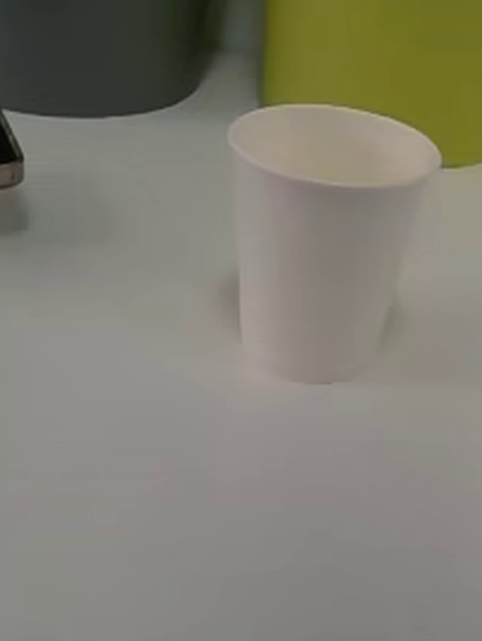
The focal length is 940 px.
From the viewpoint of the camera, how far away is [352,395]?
333 mm

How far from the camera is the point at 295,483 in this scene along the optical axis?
292 millimetres

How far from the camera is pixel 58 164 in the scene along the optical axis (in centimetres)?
48.3

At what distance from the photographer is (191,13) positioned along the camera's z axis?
55.2 centimetres

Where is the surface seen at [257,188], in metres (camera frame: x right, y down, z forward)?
(0.006, -0.042, 0.294)

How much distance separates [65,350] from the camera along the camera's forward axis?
13.51 inches

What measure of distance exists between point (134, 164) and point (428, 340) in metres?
0.201

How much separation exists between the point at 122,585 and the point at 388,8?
33.3 centimetres

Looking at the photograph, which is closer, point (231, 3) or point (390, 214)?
point (390, 214)

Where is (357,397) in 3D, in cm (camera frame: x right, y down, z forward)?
(4.2, 2.7, 33.2)

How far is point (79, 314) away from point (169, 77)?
24.3cm

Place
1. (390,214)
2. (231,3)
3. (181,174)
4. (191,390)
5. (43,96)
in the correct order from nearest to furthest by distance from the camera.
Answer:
(390,214), (191,390), (181,174), (43,96), (231,3)

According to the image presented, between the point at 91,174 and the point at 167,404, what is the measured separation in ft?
0.632

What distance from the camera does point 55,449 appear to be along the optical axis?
29.7cm

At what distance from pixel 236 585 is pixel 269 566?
0.039 feet

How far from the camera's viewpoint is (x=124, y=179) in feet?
1.551

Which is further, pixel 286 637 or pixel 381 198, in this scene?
pixel 381 198

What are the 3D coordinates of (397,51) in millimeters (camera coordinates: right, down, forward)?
(82, -141, 481)

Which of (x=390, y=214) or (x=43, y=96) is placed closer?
(x=390, y=214)

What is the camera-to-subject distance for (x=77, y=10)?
504 millimetres

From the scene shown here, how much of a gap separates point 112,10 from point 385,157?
9.50 inches

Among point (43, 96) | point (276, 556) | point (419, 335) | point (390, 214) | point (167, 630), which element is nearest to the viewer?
point (167, 630)

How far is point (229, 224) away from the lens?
0.440m
